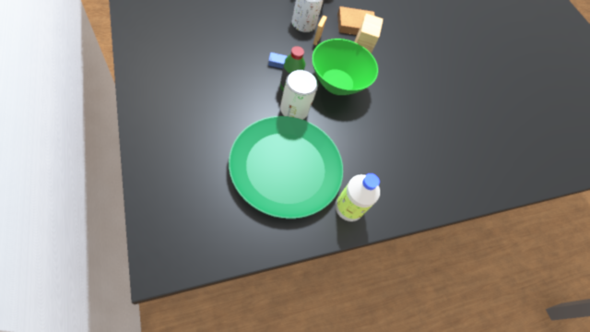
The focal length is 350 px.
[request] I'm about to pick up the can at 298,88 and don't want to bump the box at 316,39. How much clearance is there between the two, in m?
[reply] 0.214
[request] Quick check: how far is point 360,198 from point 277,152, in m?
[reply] 0.239
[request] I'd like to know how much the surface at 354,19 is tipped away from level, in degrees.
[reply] 0
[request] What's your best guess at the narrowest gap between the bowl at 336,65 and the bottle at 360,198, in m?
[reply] 0.247
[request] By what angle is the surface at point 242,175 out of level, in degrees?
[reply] 23
